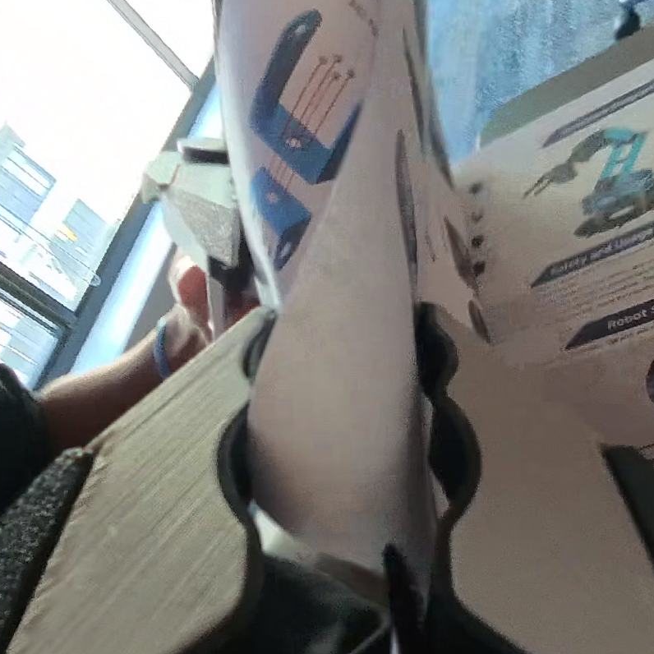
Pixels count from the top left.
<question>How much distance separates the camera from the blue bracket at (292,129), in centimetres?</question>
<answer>12.5 cm.</answer>
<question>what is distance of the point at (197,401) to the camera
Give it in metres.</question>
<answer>0.103 m.</answer>
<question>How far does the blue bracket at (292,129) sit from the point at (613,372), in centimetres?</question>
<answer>16.5 cm.</answer>
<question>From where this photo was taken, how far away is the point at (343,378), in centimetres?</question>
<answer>10.5 cm.</answer>
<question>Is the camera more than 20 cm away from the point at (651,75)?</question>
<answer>Yep.</answer>
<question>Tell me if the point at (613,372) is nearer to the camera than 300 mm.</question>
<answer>Yep.</answer>
